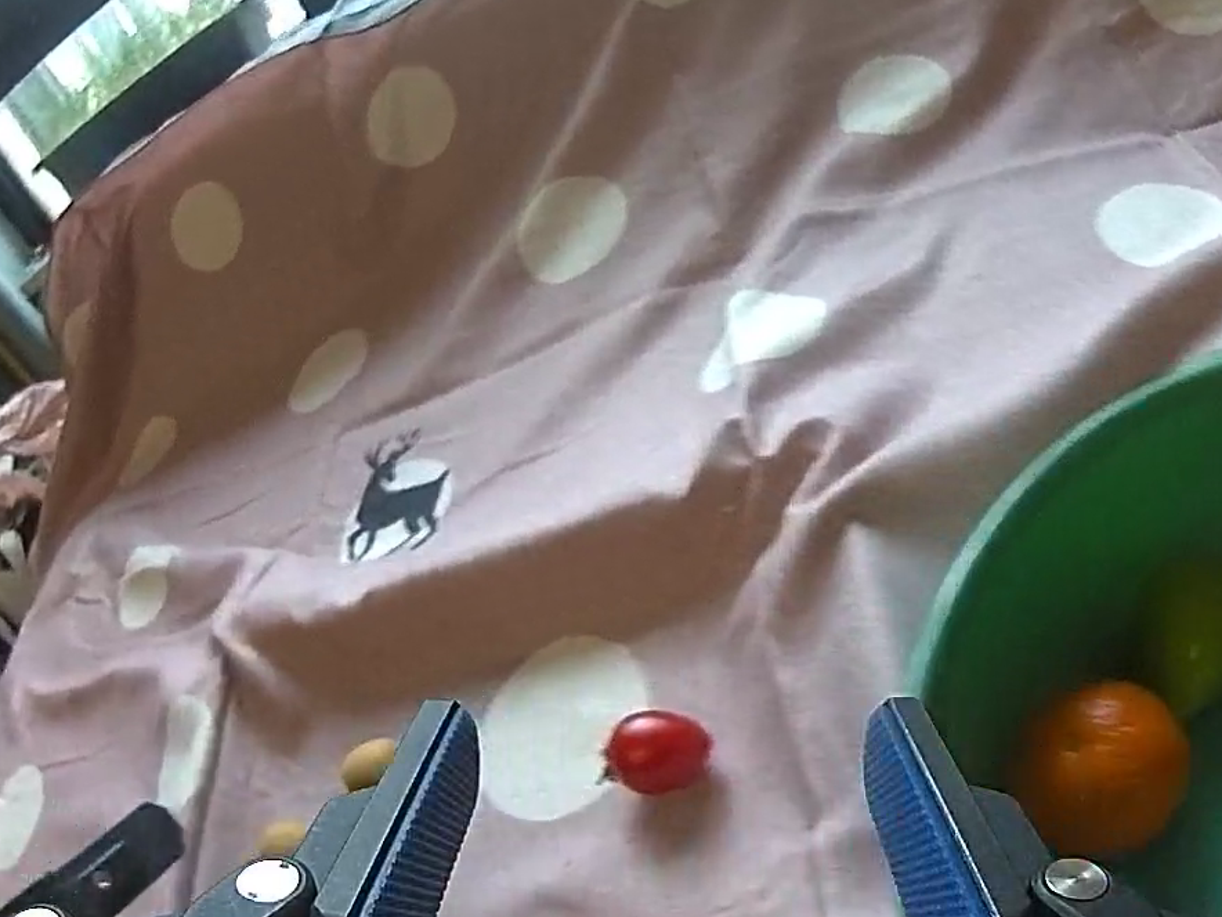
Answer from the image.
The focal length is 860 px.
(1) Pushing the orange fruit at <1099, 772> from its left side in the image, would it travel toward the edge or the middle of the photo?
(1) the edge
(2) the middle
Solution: 1
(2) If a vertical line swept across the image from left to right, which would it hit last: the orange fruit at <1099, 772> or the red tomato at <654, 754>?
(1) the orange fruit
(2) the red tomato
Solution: 1
